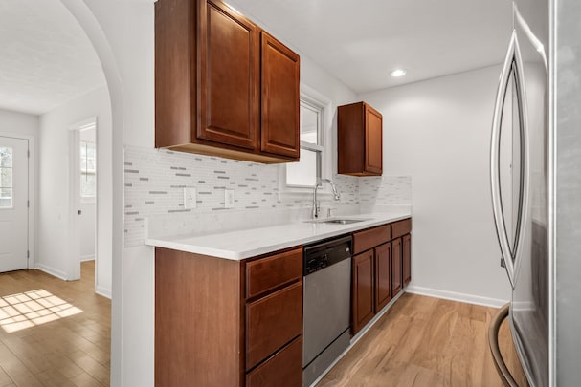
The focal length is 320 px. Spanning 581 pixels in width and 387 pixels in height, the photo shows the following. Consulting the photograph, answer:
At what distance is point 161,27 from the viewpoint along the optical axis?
164 cm

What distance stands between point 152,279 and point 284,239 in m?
0.72

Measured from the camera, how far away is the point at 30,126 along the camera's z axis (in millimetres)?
4743

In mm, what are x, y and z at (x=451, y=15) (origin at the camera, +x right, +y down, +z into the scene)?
(1187, -1313, 2331)

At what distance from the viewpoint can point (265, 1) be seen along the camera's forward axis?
215 centimetres

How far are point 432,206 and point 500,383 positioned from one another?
1.99 m

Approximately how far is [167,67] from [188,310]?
1198 millimetres

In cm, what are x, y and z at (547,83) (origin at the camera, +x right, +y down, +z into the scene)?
(45, -19, 55)

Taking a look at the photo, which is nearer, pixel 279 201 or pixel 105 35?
pixel 105 35

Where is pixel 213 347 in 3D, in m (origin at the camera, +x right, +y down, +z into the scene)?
(-0.33, 0.66, 1.35)

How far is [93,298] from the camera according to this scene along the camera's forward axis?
11.3ft

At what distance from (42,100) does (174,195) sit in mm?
3705

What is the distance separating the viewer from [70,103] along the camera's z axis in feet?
13.7

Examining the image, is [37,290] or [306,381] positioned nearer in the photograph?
[306,381]

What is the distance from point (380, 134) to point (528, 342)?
3.23m

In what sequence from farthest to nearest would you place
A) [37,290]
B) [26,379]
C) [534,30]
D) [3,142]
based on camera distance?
1. [3,142]
2. [37,290]
3. [26,379]
4. [534,30]

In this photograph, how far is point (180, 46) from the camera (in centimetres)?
154

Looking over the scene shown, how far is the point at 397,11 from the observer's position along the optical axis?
227 centimetres

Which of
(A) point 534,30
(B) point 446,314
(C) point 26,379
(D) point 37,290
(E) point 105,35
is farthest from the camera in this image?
(D) point 37,290

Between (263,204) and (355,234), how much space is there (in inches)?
28.8

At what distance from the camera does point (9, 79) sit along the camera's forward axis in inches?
136

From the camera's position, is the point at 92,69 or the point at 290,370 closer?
the point at 290,370

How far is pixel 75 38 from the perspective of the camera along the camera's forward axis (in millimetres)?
2650
